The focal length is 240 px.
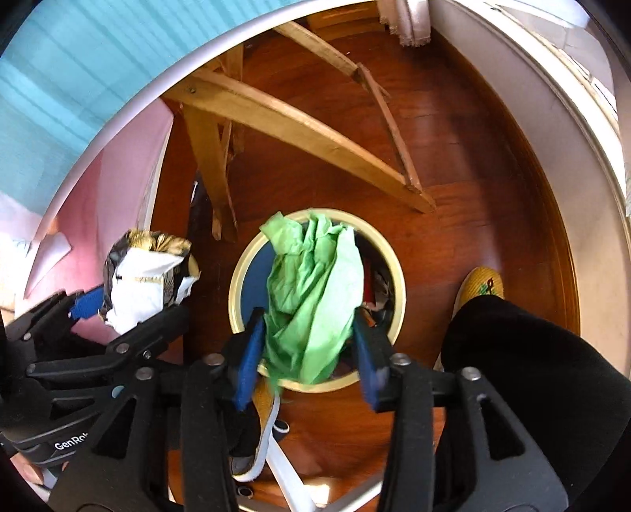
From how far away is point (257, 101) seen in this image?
20.9 cm

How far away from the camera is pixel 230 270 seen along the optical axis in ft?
2.154

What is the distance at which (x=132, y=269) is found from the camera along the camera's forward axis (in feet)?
0.378

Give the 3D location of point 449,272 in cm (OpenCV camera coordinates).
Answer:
(31.4, 5.6, 47.4)

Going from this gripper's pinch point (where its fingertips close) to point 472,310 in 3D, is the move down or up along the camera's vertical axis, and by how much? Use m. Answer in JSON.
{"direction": "down", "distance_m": 0.074}

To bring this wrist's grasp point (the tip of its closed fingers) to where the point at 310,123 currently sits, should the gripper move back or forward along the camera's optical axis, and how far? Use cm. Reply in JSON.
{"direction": "forward", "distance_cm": 12.5}

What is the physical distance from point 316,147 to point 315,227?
0.204 metres

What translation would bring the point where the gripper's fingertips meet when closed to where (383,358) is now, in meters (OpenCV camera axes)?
(0.024, 0.001, -0.056)

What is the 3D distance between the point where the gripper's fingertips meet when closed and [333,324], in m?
0.038

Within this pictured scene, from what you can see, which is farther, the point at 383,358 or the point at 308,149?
the point at 308,149

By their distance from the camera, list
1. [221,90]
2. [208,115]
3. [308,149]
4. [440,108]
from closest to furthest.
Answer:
[221,90] → [208,115] → [308,149] → [440,108]

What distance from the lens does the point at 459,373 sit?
61 mm

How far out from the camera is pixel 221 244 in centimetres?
69.1

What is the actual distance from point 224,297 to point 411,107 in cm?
79.0

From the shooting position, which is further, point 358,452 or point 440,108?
point 440,108

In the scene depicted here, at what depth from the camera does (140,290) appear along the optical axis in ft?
0.370

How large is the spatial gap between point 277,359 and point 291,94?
92.8 centimetres

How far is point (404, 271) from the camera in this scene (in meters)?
0.510

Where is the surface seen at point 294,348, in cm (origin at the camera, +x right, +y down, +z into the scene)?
(-0.6, 4.1, 9.3)

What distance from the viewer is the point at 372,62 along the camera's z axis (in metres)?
0.694

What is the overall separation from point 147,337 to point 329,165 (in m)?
0.624

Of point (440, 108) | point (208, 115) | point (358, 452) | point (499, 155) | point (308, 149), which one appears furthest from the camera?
point (440, 108)

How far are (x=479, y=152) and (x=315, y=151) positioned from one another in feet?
1.699

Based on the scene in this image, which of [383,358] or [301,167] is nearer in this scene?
[383,358]

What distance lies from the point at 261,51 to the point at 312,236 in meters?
1.379

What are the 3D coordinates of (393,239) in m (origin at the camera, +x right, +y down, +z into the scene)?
(0.195, -0.019, 0.534)

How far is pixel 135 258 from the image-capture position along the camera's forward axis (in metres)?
0.119
